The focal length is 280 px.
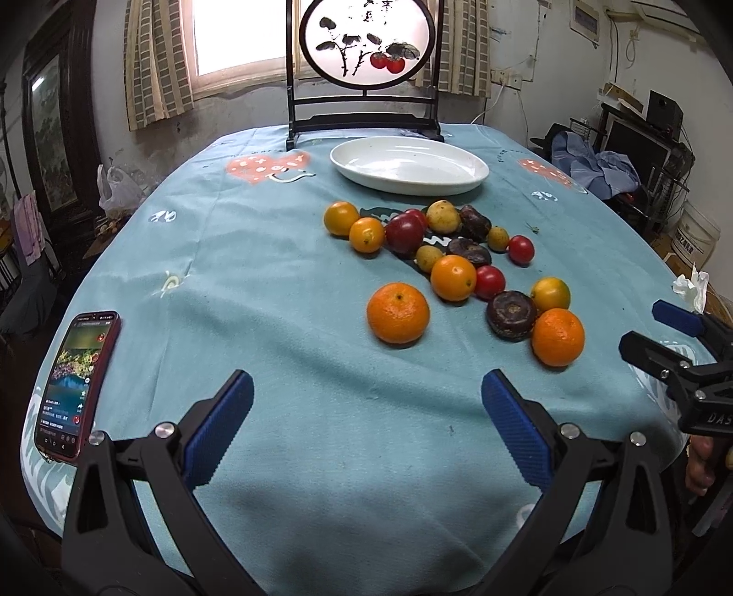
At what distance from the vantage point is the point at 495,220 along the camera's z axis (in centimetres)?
33.5

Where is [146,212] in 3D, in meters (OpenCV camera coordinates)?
(-0.353, -0.125, 0.337)

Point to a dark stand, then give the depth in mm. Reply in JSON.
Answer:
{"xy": [367, 69], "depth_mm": 497}

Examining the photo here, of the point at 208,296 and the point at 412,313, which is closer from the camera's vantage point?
the point at 412,313

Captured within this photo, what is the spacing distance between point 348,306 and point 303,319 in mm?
38

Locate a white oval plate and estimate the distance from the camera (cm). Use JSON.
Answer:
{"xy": [409, 165], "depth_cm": 45.4}

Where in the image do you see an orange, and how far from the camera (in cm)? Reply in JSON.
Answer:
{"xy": [558, 337], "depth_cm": 16.7}

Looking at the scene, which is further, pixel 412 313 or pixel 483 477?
pixel 412 313

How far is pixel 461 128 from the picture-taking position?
2.398ft

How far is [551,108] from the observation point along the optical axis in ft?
3.485

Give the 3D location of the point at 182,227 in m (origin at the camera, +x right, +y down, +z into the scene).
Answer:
(-0.246, -0.085, 0.310)

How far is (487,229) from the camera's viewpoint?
11.31 inches

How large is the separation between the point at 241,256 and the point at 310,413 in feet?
0.612

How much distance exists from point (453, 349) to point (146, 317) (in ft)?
0.896

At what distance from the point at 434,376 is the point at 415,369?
0.013 meters

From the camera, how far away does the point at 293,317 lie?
8.50 inches

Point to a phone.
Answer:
(78,383)

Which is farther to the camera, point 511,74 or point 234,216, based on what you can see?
point 511,74

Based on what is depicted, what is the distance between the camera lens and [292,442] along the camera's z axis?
0.461ft

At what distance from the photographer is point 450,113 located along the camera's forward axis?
3.643 feet

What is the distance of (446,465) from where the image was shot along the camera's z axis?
0.427 ft
